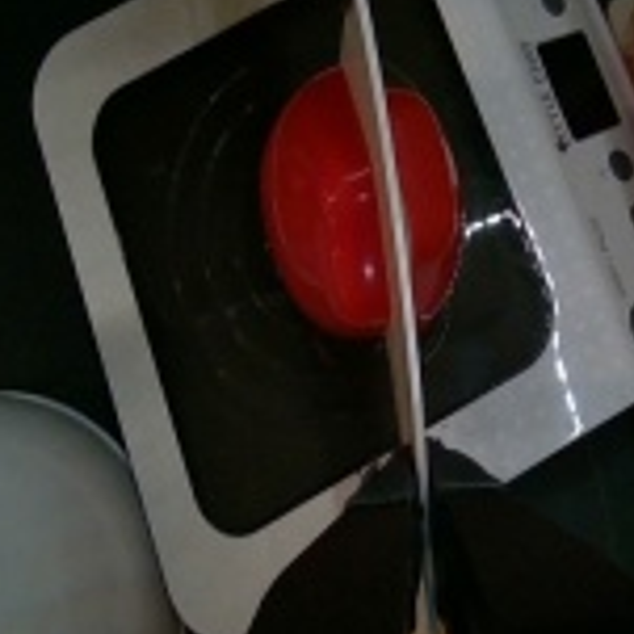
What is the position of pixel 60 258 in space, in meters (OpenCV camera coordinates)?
(-0.102, -0.017, 0.280)

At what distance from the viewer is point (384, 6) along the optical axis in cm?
26.1

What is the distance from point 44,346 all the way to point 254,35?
123 mm

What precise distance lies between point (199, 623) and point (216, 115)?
0.452 ft

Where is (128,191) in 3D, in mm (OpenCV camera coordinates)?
(-68, -34, 254)

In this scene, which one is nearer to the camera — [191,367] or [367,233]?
[367,233]

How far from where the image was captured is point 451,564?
10.5 cm

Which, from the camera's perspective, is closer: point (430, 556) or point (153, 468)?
point (430, 556)

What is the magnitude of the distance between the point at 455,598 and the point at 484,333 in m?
0.133

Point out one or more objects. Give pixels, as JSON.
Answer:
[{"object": "slim knife", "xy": [405, 308]}]

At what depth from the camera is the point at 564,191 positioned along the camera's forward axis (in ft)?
0.784

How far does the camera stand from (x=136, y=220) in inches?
9.90

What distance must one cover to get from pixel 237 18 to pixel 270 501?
13.8cm

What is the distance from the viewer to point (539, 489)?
23.9 centimetres

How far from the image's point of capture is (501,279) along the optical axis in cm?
23.3

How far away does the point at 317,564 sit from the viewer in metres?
0.090

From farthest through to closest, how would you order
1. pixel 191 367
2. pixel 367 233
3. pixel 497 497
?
pixel 191 367 > pixel 367 233 > pixel 497 497

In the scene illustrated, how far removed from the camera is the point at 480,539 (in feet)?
0.312
